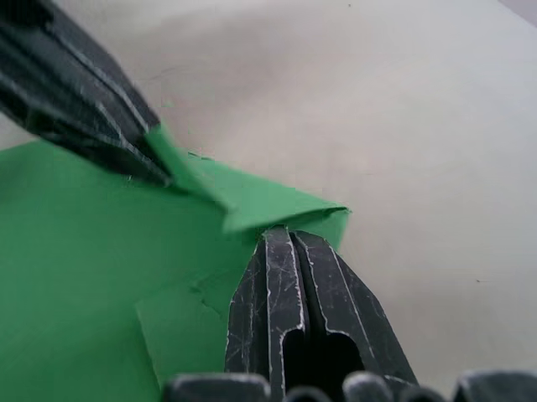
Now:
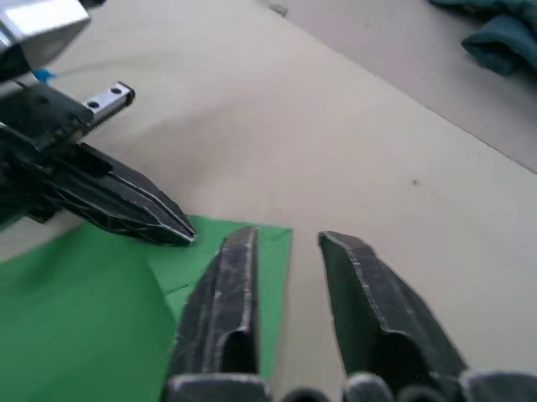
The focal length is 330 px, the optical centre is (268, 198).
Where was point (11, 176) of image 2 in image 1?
out of view
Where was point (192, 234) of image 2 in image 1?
moved
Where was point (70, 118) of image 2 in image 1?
moved
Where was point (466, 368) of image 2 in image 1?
on the gripper
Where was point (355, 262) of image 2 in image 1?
on the gripper
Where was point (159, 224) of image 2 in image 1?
moved
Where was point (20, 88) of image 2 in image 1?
out of view
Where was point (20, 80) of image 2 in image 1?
out of view
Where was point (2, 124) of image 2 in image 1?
out of view
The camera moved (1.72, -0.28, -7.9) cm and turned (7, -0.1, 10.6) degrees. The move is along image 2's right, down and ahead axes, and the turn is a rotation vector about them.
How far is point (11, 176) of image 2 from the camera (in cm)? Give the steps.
Same point in image 1: out of view, so can't triangulate
Depth ≈ 13.8 cm
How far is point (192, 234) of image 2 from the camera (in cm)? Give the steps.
Same point in image 1: it moved, so can't triangulate
Depth ≈ 16.2 cm
